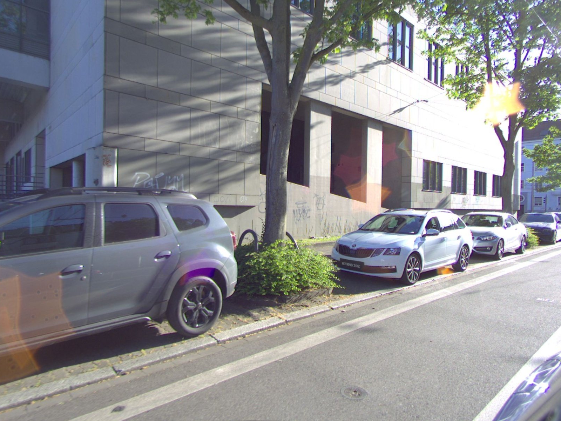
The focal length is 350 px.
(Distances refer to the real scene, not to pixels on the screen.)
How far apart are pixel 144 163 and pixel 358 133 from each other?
15.3m

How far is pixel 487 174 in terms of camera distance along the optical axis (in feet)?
87.2

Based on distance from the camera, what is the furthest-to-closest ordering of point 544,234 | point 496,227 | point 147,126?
1. point 544,234
2. point 496,227
3. point 147,126

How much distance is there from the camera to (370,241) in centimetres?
722

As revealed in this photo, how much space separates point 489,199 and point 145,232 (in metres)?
28.6

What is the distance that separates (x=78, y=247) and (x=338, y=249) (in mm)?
5565

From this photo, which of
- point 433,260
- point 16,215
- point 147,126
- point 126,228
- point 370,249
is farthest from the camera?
point 147,126

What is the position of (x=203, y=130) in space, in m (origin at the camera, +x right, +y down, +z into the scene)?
(-2.20, -2.19, 9.76)

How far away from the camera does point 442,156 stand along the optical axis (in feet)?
68.7

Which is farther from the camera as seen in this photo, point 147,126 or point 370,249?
point 147,126

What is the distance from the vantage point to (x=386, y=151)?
65.3ft

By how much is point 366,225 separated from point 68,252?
22.7 feet

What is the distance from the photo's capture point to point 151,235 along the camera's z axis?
3610 millimetres

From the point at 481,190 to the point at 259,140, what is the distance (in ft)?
55.8

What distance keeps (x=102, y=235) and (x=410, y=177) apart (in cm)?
1765

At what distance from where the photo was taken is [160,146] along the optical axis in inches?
349

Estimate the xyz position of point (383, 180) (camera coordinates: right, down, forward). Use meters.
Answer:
(5.76, -1.64, 20.04)

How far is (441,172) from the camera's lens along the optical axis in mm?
21236

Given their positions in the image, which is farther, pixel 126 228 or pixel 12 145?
pixel 12 145

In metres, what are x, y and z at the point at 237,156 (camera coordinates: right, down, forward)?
(-1.32, -1.61, 10.64)

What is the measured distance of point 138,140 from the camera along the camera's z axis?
334 inches

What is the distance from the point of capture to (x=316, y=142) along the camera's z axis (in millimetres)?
13458
